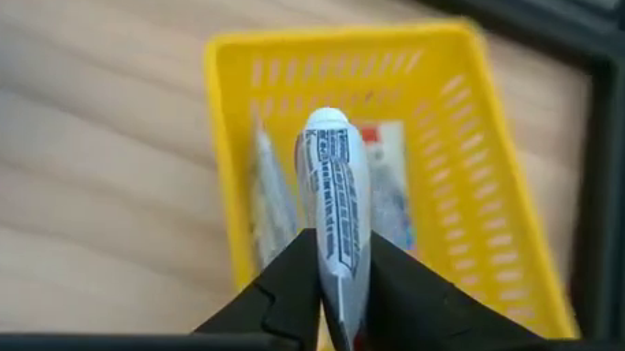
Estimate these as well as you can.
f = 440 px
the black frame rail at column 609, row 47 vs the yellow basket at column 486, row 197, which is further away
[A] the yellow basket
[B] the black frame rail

[B] the black frame rail

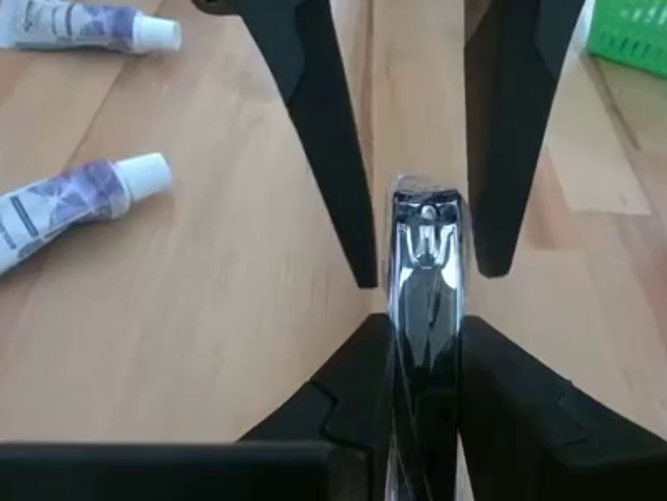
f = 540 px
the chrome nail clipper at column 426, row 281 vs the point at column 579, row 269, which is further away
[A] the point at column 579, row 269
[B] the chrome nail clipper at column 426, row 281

[A] the point at column 579, row 269

